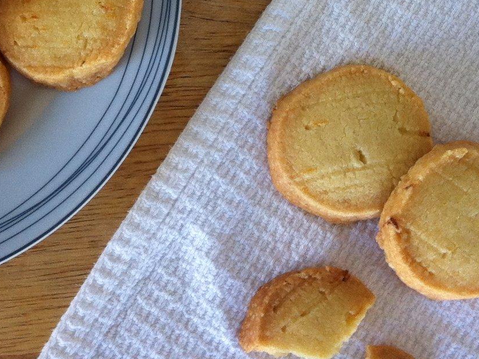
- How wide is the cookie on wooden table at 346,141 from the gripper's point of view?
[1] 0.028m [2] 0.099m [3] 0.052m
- 3
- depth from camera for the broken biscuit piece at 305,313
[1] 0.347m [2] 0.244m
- 1
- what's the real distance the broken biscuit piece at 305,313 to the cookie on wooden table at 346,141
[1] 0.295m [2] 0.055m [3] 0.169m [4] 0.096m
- 2
